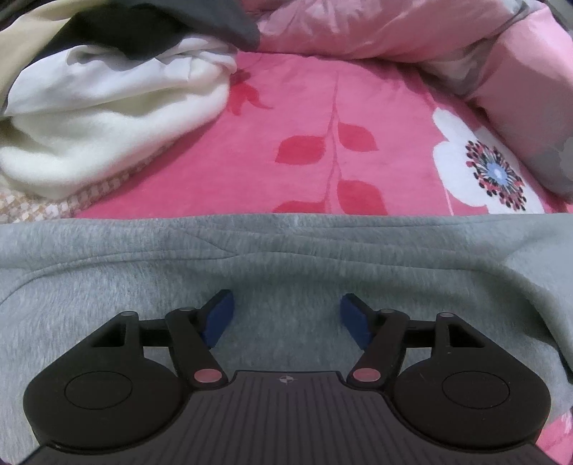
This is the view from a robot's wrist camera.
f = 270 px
Q1. Tell me: the surface at (251, 183) or the pink flowered bedspread at (322, 107), which is nearer the camera?
A1. surface at (251, 183)

Q2. Can you estimate how far the surface at (317, 297) is from the surface at (174, 18) (metres)? A rough figure will do.
A2. 0.27

Q3. Taking depth into account, what's the distance between the surface at (131, 199) and the pink flowered bedspread at (322, 107) (metres)? A rough figure will do.
A3. 0.24

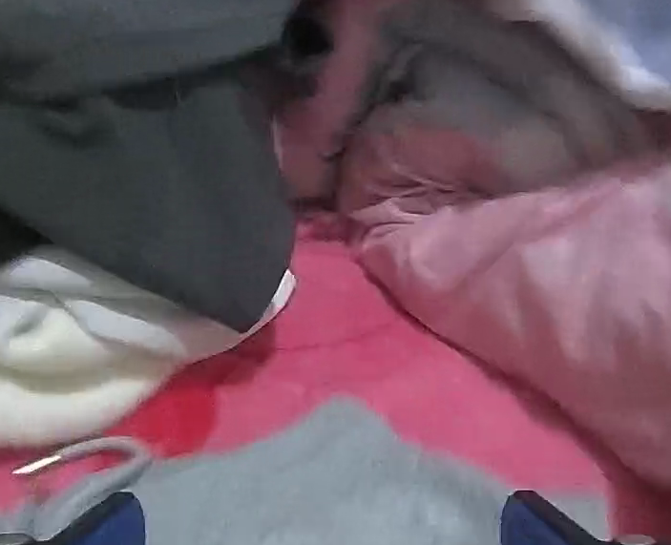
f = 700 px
Q4. Can you estimate how far the dark grey garment at (102, 62) is from the surface at (140, 207) (metres)? A rough figure will do.
A4. 0.06

Q5. Taking depth into account, what's the distance between the surface at (593, 286) and the surface at (155, 487) (metres)? A rough figure will do.
A5. 0.22

